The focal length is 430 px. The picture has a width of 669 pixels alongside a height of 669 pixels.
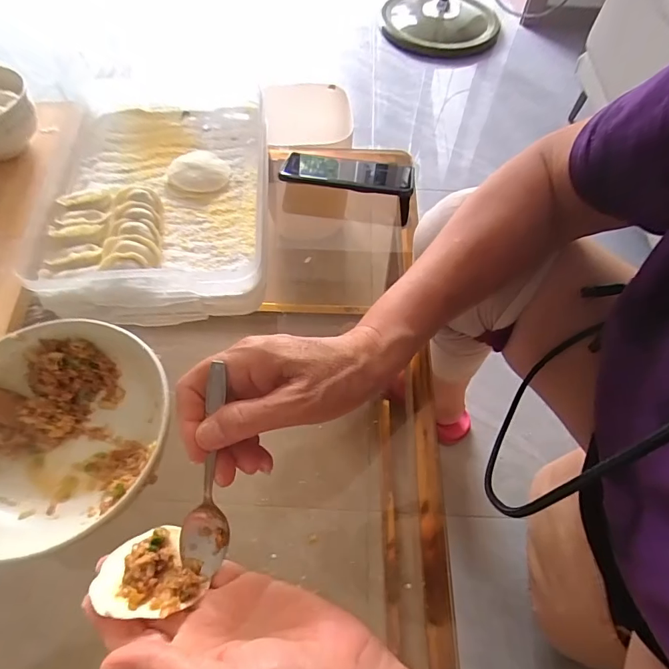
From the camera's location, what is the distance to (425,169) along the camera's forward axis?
1.326 metres

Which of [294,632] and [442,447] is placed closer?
[294,632]

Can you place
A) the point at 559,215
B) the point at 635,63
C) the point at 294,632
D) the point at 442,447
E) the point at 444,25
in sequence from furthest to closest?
the point at 444,25 > the point at 635,63 > the point at 442,447 > the point at 559,215 > the point at 294,632

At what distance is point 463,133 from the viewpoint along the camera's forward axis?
4.938ft

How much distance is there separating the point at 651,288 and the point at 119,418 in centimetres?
41.8

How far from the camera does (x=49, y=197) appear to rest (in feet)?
1.524

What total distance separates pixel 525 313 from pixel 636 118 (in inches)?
7.34

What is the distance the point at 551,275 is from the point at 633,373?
0.126m

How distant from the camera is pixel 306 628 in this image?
214 mm

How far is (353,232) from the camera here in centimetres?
101.4

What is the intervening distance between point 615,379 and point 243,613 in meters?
0.296

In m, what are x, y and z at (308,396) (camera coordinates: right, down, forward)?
(-0.014, 0.035, 0.236)

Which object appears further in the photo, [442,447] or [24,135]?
[442,447]

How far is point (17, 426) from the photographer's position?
360mm

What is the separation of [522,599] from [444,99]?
5.576ft

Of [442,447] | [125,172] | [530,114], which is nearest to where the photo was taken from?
[125,172]

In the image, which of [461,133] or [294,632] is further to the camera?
[461,133]

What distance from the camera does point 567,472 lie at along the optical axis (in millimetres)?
594

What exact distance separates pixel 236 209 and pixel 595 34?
1259 millimetres

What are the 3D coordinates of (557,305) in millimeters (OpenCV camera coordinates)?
(209, -27, 400)

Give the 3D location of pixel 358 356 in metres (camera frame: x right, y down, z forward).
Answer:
(0.015, 0.014, 0.259)

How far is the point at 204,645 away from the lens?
0.709 ft

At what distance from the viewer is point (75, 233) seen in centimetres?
42.9
